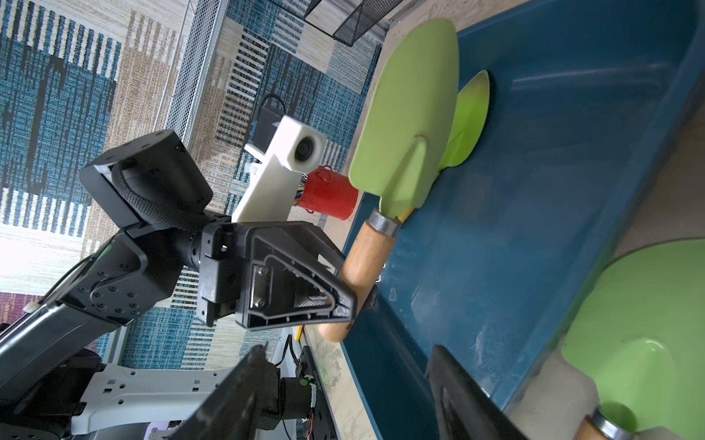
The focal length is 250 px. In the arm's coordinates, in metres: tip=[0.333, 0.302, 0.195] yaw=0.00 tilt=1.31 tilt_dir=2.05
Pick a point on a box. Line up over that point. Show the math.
Box: at (533, 191)
Going straight down, the gripper lands at: (518, 369)
Gap right in the image ≈ 0.025 m
Gap up in the image ≈ 0.129 m
Image right, in the arm's axes = (cos(yaw), sin(yaw)) = (cos(0.00), sin(0.00)) = (1.000, 0.000)
Image up, in the arm's axes = (-sin(yaw), cos(yaw)) = (0.000, 1.000)
Move = gap right * image right + gap up * image up = 0.025 * (1.000, 0.000) + 0.129 * (0.000, 1.000) = (0.025, 0.129) m
Target = tip + move = (0.333, 0.302) + (0.025, 0.129) = (0.358, 0.431) m
Distance to move = sqrt(0.025^2 + 0.129^2) = 0.131 m
Lined up already (within 0.02 m)? 0.131 >= 0.02, so no
